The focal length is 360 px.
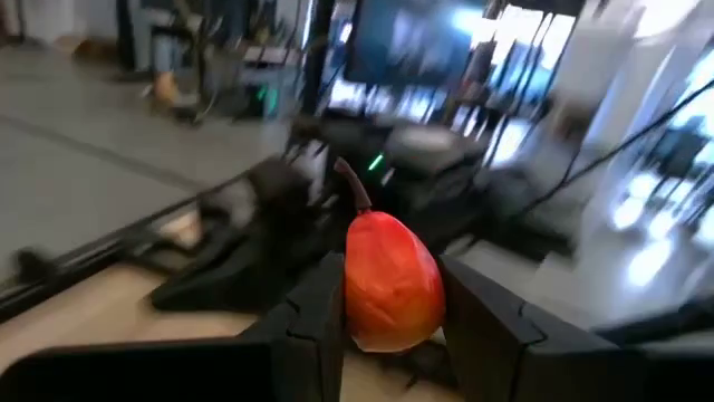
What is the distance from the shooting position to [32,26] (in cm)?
487.8

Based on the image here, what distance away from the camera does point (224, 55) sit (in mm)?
4358

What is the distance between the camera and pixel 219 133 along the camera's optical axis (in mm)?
4274

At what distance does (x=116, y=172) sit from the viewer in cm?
282.1

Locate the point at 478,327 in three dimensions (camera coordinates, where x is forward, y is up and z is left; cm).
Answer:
(7.5, -2.6, -2.5)

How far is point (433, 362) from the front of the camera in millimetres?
455

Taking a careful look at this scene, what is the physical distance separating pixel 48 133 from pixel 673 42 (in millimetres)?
5509

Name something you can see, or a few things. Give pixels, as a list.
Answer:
- stem [356,188]

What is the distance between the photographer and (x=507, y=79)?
3.374 metres

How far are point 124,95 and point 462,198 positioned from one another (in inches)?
227.31

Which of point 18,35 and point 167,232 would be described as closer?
point 167,232

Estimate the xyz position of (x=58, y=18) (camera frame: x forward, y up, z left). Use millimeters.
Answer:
(4870, 2537, 4098)

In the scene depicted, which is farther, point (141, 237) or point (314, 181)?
point (141, 237)

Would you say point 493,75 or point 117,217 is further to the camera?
point 493,75

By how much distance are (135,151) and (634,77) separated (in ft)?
14.773

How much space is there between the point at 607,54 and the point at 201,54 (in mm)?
4275

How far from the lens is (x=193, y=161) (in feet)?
10.901

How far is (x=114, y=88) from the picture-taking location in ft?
16.660
